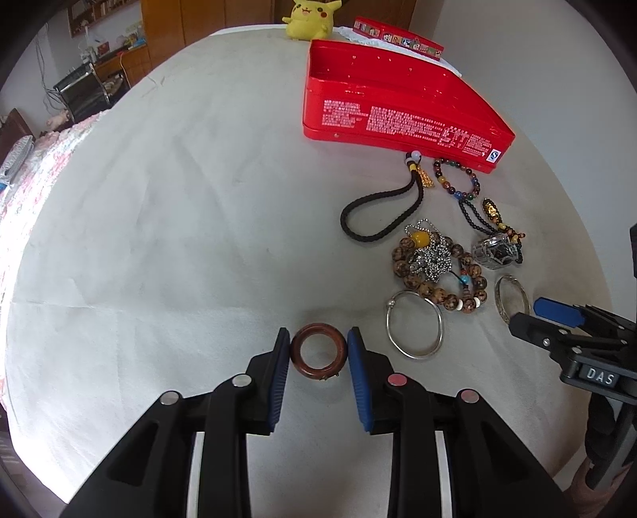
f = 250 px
Could you estimate how far point 231,323 is from the camera? (in m) Leave out the unit.
Answer: 0.139
Depth to point 253,310, please. (in m) Leave out the unit.
Answer: 0.144
depth of point 352,361
(in m) Leave out the unit.
Answer: 0.103
Which is nearer to the camera, would you say: point 375,249 or point 426,191?
Answer: point 375,249
distance point 477,159 and point 375,249
(in m) Leave out the unit.
Answer: 0.200
Range to point 477,159? (in m) Leave out the unit.
Answer: 0.227
Range to point 423,172? (in m) Leave out the unit.
Answer: 0.217
